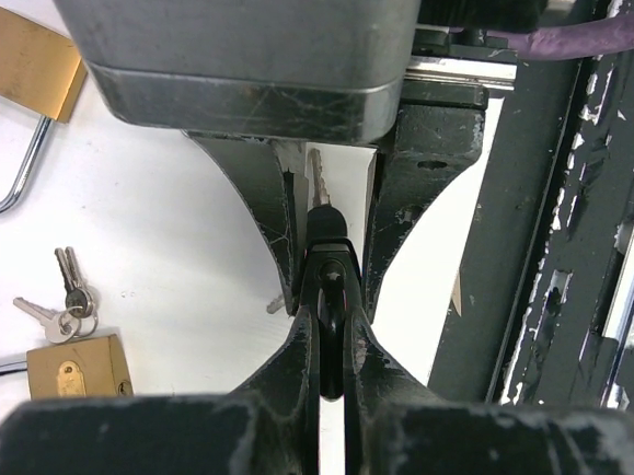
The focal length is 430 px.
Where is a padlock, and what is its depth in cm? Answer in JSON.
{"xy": [33, 66], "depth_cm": 23.4}
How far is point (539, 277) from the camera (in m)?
0.25
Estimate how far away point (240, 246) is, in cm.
25.4
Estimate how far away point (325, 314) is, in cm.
13.0
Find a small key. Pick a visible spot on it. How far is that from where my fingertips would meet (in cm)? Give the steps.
Where the fingertips would meet: at (333, 312), depth ≈ 14.9 cm
Small key: at (79, 301), depth ≈ 25.1 cm
Ahead = object depth - fingertip depth = 25.1 - 14.9 = 10.2 cm
Right of the fingertips ≈ -15.2 cm
Down from the fingertips ≈ 0.7 cm
Distance = √(ahead² + right² + down²) = √(10.2² + (-15.2)² + 0.7²) = 18.3 cm
